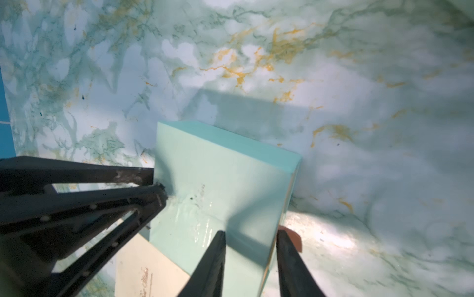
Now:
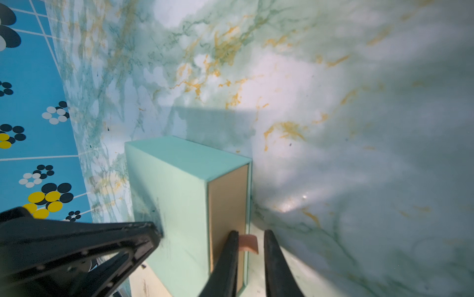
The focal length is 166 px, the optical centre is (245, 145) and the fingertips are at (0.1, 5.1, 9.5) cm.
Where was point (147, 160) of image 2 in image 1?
[194, 144]
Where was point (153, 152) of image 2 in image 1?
[205, 137]
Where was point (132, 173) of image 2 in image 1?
[157, 155]
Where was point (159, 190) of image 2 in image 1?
[207, 177]
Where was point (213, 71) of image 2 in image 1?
[265, 65]
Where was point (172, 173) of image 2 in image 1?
[239, 161]
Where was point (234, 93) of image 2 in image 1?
[286, 90]
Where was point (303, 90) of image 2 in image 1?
[359, 101]
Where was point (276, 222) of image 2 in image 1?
[310, 209]
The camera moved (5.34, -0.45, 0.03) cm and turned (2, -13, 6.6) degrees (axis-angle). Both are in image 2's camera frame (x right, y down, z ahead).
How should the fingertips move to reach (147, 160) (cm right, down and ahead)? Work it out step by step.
Match in image 1: (194, 144)
Lens distortion: small
With the camera's turn undone = (194, 144) rotated by (-2, 13, -6.6) degrees = (234, 153)
Parallax in x = 234 - 147 = 87 px
Pixels from centre = 234 - 245 = -11 px
Depth = (focal length * move right - pixels from centre * move ahead) / parallax = (166 * 5.34 - (-11) * 0.03) / 87 = (886.44 - (-0.33)) / 87 = 886.77 / 87 = 10.2 cm
Right of the camera = (x - centre x) * depth / focal length = (147 - 245) * 10.2 / 166 = -6.0 cm
Down from the camera = (y - centre y) * depth / focal length = (160 - 145) * 10.2 / 166 = 0.9 cm
From the fingertips = (right, down, depth) - fingertips = (-6.0, 0.9, 10.2) - (0.1, 5.1, 9.5) = (-6.1, -4.2, 0.7) cm
If I closed now, would that point be between the fingertips? no
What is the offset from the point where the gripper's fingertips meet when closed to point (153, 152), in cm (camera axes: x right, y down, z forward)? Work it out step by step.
Match in image 1: (205, 137)
Lens distortion: small
With the camera's turn undone = (205, 137) rotated by (-2, 13, -6.6) degrees = (243, 145)
Parallax in x = 243 - 153 = 90 px
Pixels from centre = 243 - 245 = -2 px
Depth = (focal length * move right - pixels from centre * move ahead) / parallax = (166 * 5.34 - (-2) * 0.03) / 90 = (886.44 - (-0.06)) / 90 = 886.5 / 90 = 9.8 cm
Right of the camera = (x - centre x) * depth / focal length = (153 - 245) * 9.8 / 166 = -5.4 cm
Down from the camera = (y - centre y) * depth / focal length = (152 - 145) * 9.8 / 166 = 0.4 cm
From the fingertips = (right, down, depth) - fingertips = (-5.4, 0.4, 9.8) - (0.1, 5.1, 9.5) = (-5.5, -4.7, 0.3) cm
If I closed now, would that point be between the fingertips? no
